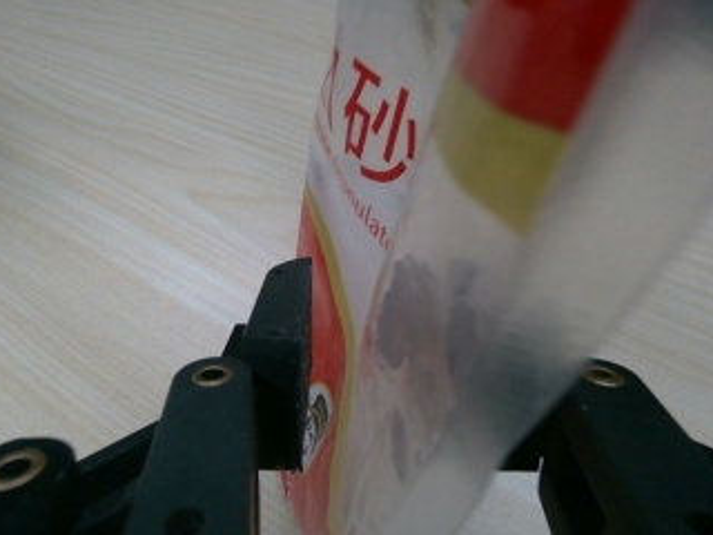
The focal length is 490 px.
**Question:** Farther one, the point at [281, 85] or the point at [667, 342]?
**Answer:** point at [281, 85]

**Question:** The point at [134, 375] is how far from the camera (centimetres)? Number only.
**Answer:** 17.1

**Question:** Where along the depth axis is the point at [34, 121], counting from the camera (centimetres)? Number only.
**Answer:** 27.4

**Question:** Which is nearer in depth, the point at [188, 183] or the point at [47, 333]?
**Answer:** point at [47, 333]

**Question:** Tell me how far into the scene the point at [290, 172] sits, measured from the camera. Measure in centimetres. Number only.
**Answer:** 25.3

**Question:** distance from the point at [34, 121] to the point at [134, 375] (centimetres)? Number only.
**Answer:** 19.5

